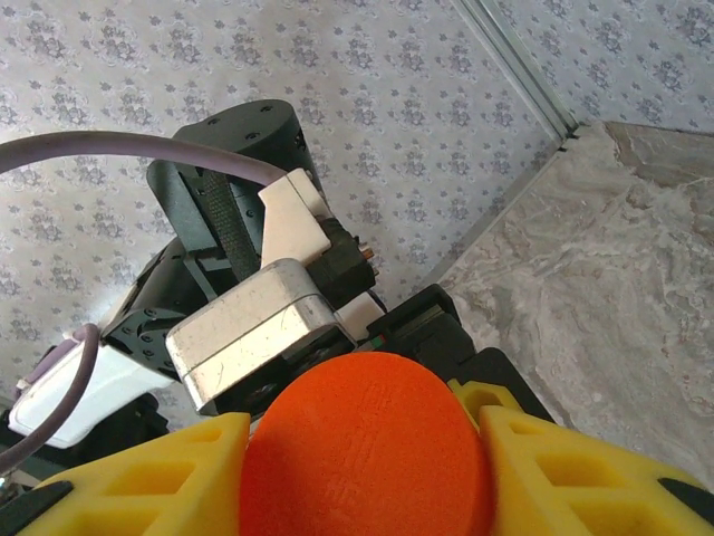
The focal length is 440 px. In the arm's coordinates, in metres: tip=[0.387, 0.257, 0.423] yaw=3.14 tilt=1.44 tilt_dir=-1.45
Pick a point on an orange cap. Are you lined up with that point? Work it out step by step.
Orange cap: pixel (368, 447)
Where the gripper would land if lowered straight down: (363, 433)
Offset right in the picture ≈ 0.008 m
Offset up in the picture ≈ -0.010 m
Picture right, in the arm's axes = (cos(yaw), sin(yaw)) = (cos(3.14), sin(3.14)) = (-1.000, 0.002)
Picture up, in the arm's axes = (-sin(yaw), cos(yaw)) = (-0.002, -1.000)
Move = offset right · picture right + offset up · picture up = 0.008 · (-1.000, 0.002) + (-0.010) · (-0.002, -1.000) = (-0.008, 0.010) m
Target = tip + move = (0.387, 0.257) + (-0.008, 0.010) = (0.379, 0.267) m
Length of the move = √((-0.008)² + 0.010²) = 0.013 m
Lined up (within 0.02 m)? 0.013 < 0.02, so yes
